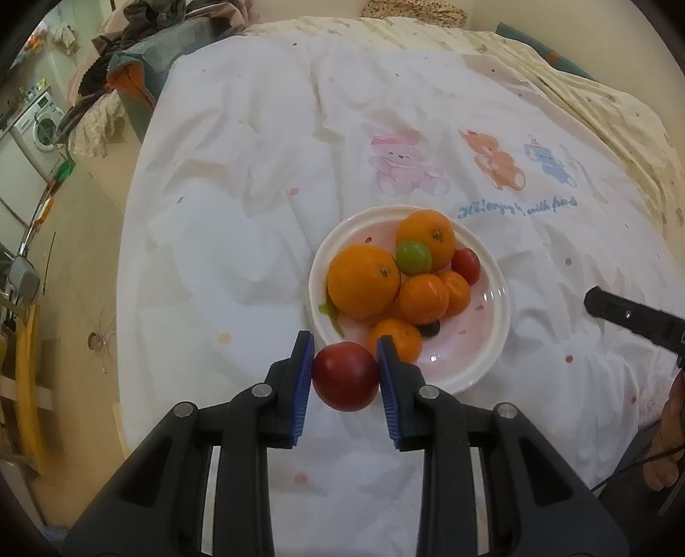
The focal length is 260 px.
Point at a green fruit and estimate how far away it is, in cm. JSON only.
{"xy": [412, 256], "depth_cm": 21.5}
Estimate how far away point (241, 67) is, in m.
0.393
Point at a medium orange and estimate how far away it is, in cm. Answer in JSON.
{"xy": [424, 296], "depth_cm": 20.0}
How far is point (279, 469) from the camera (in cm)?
15.7
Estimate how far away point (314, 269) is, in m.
0.233
